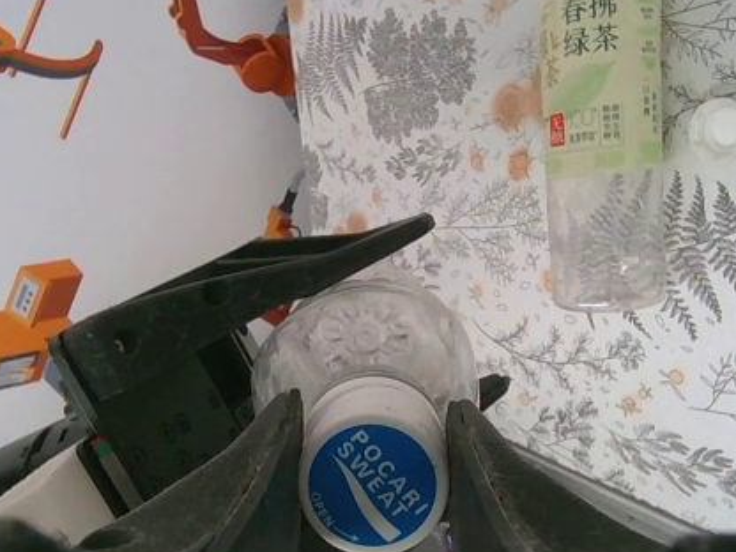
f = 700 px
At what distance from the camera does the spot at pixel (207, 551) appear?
6.9 centimetres
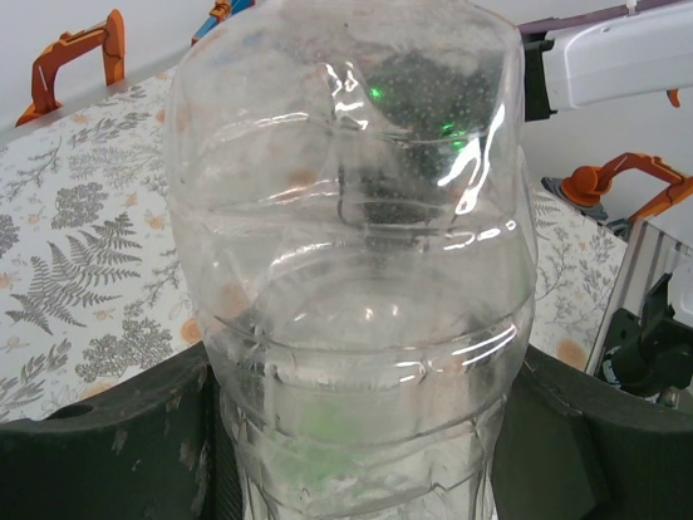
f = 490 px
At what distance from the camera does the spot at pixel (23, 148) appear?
58.7 centimetres
